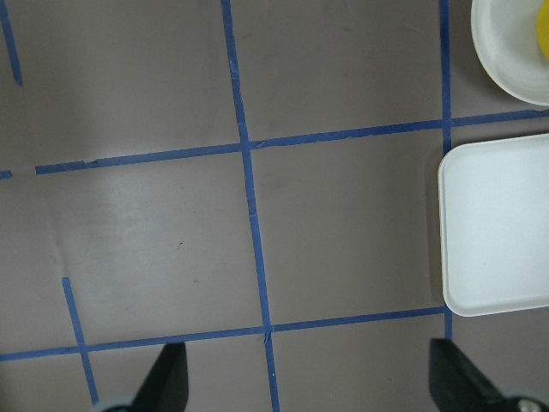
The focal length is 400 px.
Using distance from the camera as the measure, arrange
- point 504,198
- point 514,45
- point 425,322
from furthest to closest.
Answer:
point 425,322 → point 504,198 → point 514,45

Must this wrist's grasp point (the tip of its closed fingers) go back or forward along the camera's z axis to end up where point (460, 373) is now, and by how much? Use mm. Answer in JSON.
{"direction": "back", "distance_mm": 38}

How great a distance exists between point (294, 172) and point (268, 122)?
66mm

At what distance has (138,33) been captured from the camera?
0.44 meters

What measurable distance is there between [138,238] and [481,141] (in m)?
0.43

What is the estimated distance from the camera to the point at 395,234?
1.626 ft

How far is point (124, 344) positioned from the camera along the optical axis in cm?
52.6

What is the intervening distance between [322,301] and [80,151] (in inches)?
13.80

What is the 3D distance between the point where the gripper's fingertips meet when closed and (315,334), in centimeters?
38.5

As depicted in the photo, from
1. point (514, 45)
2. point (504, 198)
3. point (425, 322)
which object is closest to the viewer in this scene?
point (514, 45)

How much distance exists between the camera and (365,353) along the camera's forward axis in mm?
533

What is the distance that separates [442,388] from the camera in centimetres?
13.5

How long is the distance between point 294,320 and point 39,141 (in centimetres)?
38.1

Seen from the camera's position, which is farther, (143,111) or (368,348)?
(368,348)

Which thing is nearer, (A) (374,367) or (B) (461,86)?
(B) (461,86)

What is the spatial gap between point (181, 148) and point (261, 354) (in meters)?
0.29

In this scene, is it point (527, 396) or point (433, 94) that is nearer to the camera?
point (433, 94)

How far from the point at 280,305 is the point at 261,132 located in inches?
8.79

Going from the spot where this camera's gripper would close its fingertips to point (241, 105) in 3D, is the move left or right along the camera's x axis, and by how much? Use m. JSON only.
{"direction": "left", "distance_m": 0.055}

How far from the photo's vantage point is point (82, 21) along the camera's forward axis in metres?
0.43

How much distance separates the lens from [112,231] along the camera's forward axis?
1.605 ft

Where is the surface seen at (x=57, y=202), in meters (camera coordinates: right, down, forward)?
(-0.269, 0.000, 0.480)

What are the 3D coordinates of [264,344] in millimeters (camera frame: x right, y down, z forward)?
(-20, 188, 528)

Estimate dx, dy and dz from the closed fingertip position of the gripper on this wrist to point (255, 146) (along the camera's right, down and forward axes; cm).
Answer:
(-4.0, -12.7, 30.9)

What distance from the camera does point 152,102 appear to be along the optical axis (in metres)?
0.46

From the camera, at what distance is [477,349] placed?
53.4cm

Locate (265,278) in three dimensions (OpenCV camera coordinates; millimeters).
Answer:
(-18, 96, 506)
